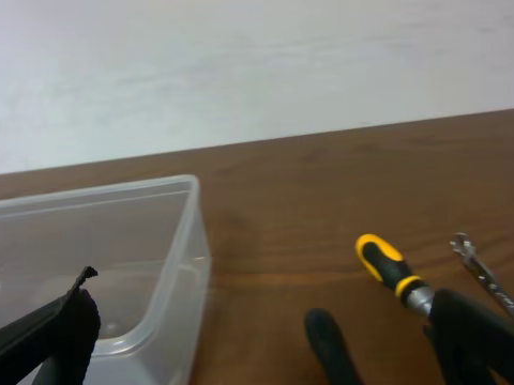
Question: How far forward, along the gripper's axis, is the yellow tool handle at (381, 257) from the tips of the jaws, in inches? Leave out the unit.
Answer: 7.0

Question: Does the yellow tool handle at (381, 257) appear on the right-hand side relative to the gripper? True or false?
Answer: True.

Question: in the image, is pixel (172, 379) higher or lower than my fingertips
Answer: Lower.

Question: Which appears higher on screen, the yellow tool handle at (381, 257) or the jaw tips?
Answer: The yellow tool handle at (381, 257).

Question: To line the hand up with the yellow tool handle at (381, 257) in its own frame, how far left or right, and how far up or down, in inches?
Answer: right: 4.1, down: 4.1

